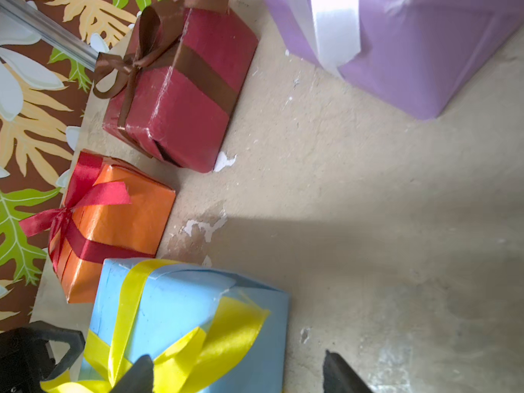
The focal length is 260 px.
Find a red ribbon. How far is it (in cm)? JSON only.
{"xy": [84, 194], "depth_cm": 26.6}
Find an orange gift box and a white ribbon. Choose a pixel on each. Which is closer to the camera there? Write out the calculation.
Orange gift box: pixel (110, 221), depth ≈ 25.6 cm
White ribbon: pixel (326, 15), depth ≈ 11.7 cm
Compare the depths: 11.7 < 25.6
Closer: white ribbon
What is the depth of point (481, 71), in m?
0.14
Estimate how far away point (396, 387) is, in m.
0.13
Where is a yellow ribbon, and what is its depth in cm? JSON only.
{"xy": [204, 355], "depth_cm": 12.1}
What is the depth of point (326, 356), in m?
0.09
